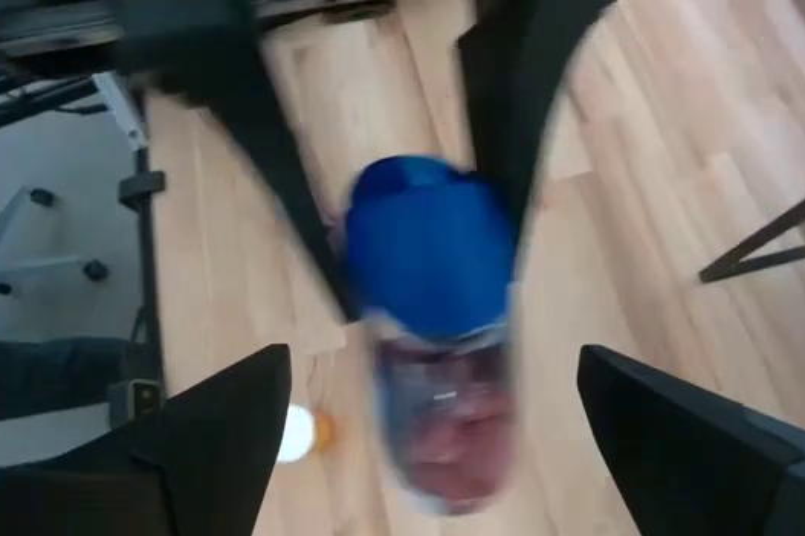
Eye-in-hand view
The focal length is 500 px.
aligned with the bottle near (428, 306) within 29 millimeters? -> Yes.
